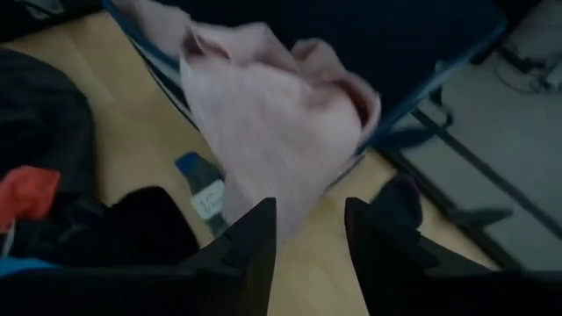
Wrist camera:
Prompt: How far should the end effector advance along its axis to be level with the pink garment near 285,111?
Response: 100 mm

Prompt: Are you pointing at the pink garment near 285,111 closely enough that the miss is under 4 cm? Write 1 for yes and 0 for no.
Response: 1

